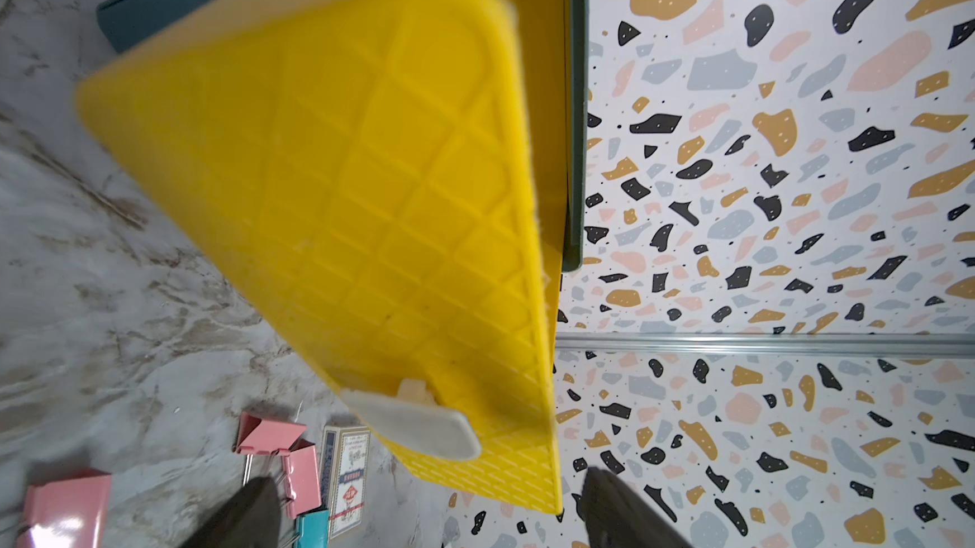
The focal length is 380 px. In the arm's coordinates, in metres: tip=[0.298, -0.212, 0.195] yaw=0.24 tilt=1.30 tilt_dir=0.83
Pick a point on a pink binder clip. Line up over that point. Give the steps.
Pink binder clip: at (265, 436)
Going straight down, the gripper lands at: (6, 429)
Error right in the picture: about 0.131 m
Error up in the picture: about -0.036 m
Picture right, in the arm's axes = (cos(yaw), sin(yaw)) = (cos(0.24), sin(0.24)) = (0.971, 0.238)
Picture up, in the arm's axes = (-sin(yaw), cos(yaw)) = (-0.238, 0.971)
Move = error right * picture right + error up * picture up = 0.131 * (0.971, 0.238) + (-0.036) * (-0.238, 0.971) = (0.136, -0.004) m
Target = tip + move = (0.298, -0.212) + (0.136, -0.004) = (0.434, -0.216) m
Distance to move = sqrt(0.136^2 + (-0.004)^2) = 0.136 m
Lined up before the move (within 0.02 m)? 0.136 >= 0.02, so no
